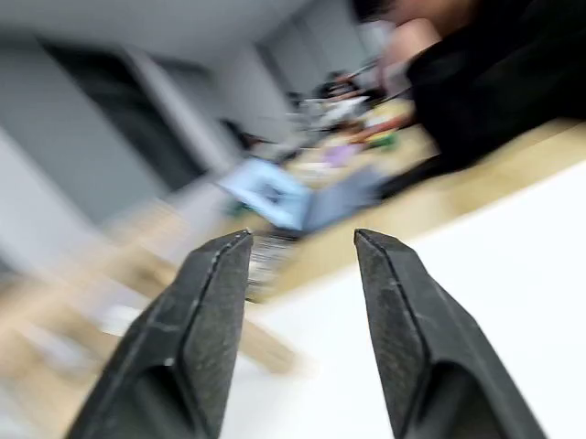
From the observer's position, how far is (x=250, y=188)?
75.2 cm

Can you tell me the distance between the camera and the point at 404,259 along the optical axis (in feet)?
0.235

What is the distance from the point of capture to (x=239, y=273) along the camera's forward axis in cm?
8.5

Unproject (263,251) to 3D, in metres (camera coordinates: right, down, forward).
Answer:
(-0.085, 0.054, 0.676)

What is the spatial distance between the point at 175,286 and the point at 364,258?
0.179ft

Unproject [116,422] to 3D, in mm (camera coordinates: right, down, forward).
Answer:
(-31, 33, 47)

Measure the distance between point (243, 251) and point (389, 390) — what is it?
0.185 feet

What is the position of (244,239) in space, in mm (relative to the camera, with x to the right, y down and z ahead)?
(-18, 3, 92)

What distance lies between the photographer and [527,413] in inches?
1.82

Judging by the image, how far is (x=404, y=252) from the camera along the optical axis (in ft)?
0.242

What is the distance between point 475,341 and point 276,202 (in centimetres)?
74.0

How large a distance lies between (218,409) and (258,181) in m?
0.780

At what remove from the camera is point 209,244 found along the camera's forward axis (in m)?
0.079

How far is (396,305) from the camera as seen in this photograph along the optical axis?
2.47 inches

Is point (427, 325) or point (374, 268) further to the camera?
point (374, 268)

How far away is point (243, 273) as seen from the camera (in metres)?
0.090

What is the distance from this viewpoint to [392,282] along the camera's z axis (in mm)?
66

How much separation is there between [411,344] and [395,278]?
0.049 ft

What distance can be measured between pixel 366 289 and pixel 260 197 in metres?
0.681
